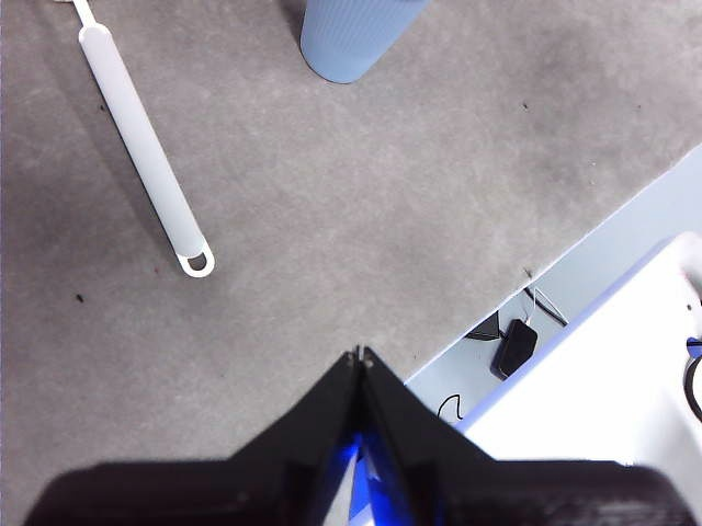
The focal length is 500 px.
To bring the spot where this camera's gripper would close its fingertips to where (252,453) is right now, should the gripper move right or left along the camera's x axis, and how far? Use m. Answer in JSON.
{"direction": "left", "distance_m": 0.017}

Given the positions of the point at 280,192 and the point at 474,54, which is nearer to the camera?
the point at 280,192

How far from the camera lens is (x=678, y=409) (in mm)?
444

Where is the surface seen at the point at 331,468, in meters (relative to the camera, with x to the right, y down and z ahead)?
(-0.005, 0.036, 0.089)

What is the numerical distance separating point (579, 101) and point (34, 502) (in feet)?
1.718

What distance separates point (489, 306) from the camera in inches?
14.96

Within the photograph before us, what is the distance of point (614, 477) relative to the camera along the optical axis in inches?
2.15

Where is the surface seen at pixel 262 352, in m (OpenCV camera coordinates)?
(-0.060, 0.055, 0.309)

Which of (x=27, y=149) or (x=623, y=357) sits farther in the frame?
(x=623, y=357)

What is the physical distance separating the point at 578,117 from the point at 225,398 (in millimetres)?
406

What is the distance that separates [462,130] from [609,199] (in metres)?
0.158

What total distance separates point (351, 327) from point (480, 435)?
4.84 inches

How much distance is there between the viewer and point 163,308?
0.295 m

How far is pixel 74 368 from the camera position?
270mm

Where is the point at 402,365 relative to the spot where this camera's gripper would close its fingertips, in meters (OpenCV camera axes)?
(0.029, 0.043, 0.209)

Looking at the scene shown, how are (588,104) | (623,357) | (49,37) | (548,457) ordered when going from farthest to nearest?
(588,104)
(623,357)
(548,457)
(49,37)

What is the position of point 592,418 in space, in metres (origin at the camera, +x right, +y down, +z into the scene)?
(0.188, 0.125, 0.404)

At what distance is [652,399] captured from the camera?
1.423 ft

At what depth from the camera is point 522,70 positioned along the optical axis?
46.8 cm

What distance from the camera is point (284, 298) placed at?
0.323 meters

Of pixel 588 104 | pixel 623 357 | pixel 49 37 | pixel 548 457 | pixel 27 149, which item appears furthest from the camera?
pixel 588 104

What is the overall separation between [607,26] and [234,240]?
0.473 m

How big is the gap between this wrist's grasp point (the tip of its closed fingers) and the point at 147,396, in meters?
0.195

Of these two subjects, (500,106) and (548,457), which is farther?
(500,106)

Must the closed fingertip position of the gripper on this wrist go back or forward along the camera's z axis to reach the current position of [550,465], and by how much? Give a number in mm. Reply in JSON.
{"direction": "back", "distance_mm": 76}

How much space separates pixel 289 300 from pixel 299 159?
4.11 inches

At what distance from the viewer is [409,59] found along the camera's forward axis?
0.422 meters
